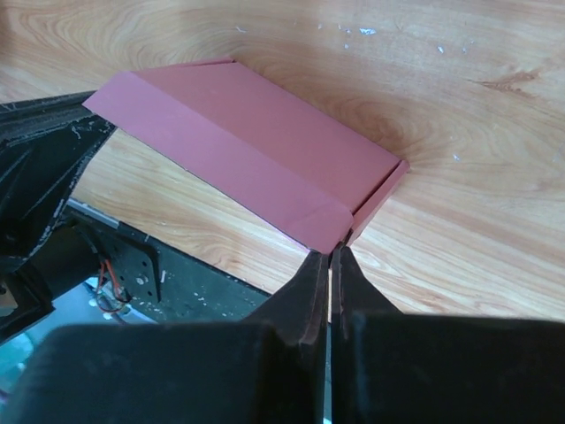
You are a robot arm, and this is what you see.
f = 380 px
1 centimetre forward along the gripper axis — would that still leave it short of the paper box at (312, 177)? Yep
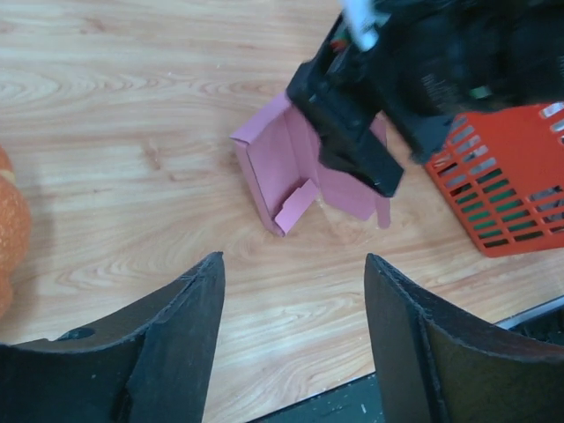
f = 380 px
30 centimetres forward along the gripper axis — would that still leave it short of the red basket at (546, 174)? Nope
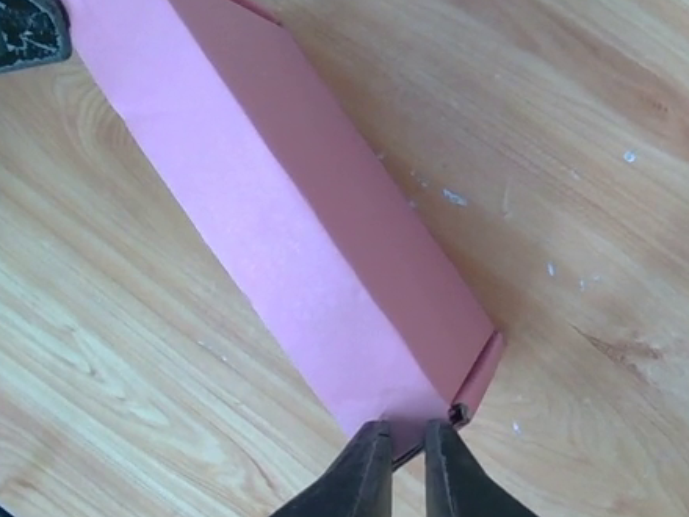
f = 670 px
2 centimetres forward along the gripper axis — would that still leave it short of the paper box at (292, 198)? Yep
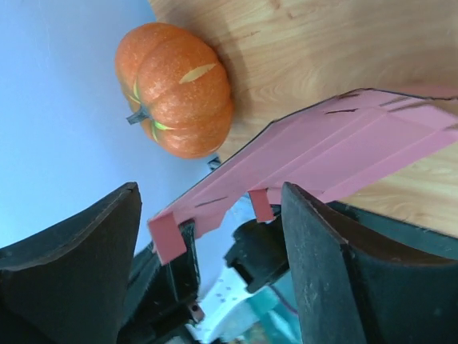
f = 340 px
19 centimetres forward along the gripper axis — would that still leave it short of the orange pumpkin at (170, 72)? Yep
